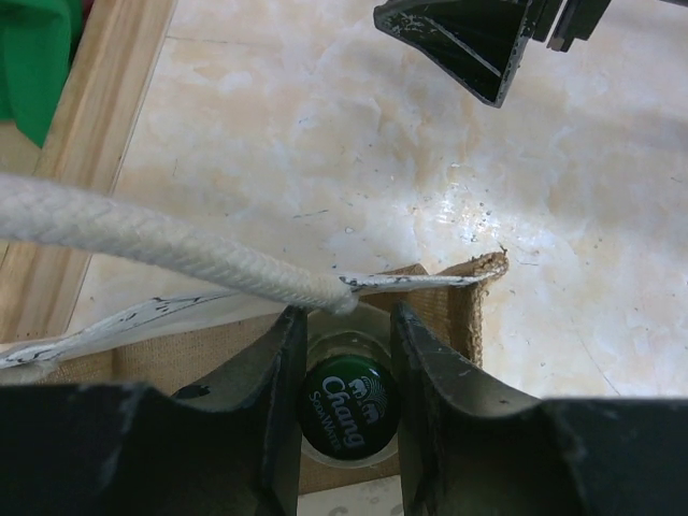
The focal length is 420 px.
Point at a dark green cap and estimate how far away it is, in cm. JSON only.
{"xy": [347, 405], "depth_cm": 10.6}
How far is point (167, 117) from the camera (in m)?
0.293
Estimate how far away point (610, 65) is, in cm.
28.9
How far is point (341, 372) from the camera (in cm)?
10.7
